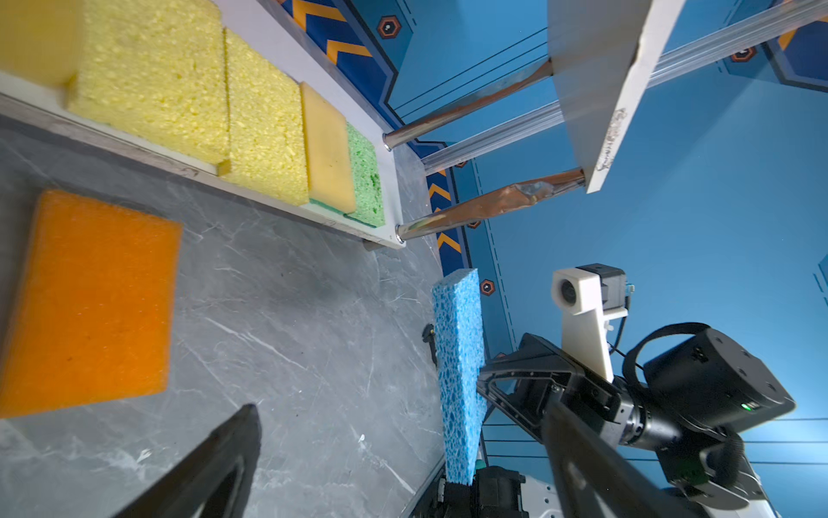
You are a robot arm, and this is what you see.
<question>If a box is put right beside the orange sponge at (87, 340) on its right-hand side in the picture, is it horizontally closer to the green sponge at (369, 213) than the orange sponge at (87, 340) is?</question>
<answer>Yes.</answer>
<question>A scanner reads this picture one horizontal line at a time, beginning with the bottom line. Which of the yellow sponge at (148, 85) or the green sponge at (369, 213) does it reach first?</question>
<answer>The green sponge.</answer>
<question>If the photo is revealed on screen with a downward wipe, which of the green sponge at (369, 213) or the yellow sponge at (148, 85) shows up first?</question>
<answer>The yellow sponge.</answer>
<question>Which side of centre, right or left, is the only one the orange sponge at (87, 340) is absent from?</question>
<answer>Right.</answer>
<question>If the green sponge at (369, 213) tows the yellow sponge at (148, 85) behind it, which way is the pair heading in the image, left or right?</question>
<answer>Right.</answer>
<question>Does the green sponge at (369, 213) fail to be nearer the camera than the orange sponge at (87, 340)?</question>
<answer>Yes.</answer>
